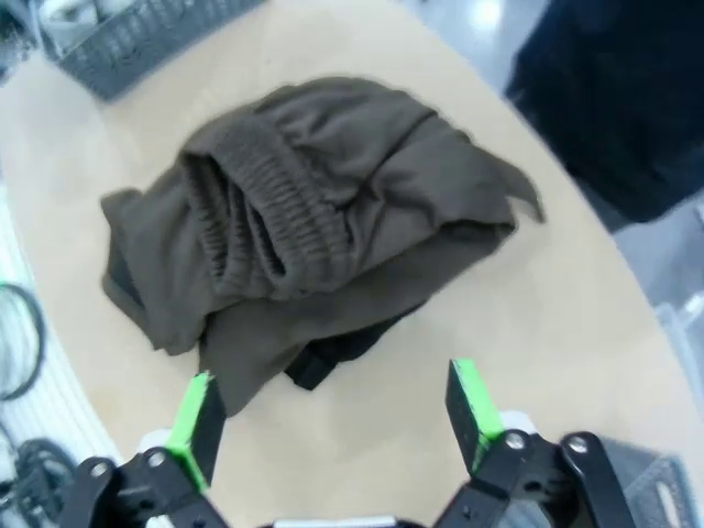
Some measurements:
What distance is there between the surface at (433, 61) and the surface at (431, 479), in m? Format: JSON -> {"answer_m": 0.463}
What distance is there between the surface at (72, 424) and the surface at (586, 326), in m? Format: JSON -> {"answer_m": 0.750}
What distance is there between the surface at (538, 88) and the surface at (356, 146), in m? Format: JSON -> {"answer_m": 0.404}
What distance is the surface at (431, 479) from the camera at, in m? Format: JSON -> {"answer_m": 0.357}
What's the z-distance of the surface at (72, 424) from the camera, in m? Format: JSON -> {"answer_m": 0.511}
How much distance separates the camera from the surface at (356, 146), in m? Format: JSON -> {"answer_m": 0.272}
